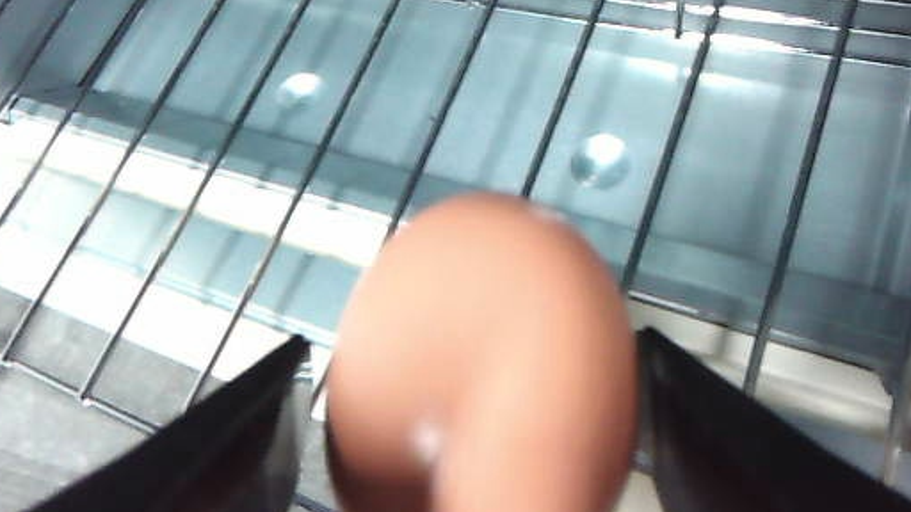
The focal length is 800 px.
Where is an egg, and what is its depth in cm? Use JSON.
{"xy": [483, 376], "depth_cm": 9.8}
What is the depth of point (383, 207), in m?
0.209
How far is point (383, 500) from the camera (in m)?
0.096
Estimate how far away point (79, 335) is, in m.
0.260
